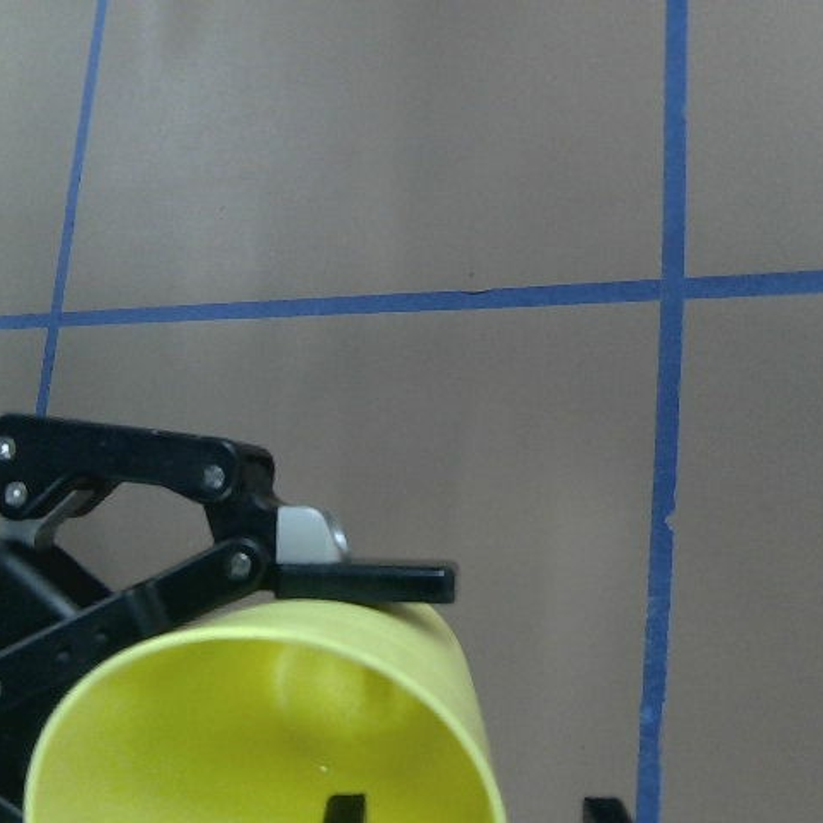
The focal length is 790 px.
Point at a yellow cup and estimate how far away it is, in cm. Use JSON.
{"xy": [266, 710], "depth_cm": 19.8}
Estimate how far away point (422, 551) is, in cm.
39.2
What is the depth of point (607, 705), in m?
0.342
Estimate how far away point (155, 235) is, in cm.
50.6
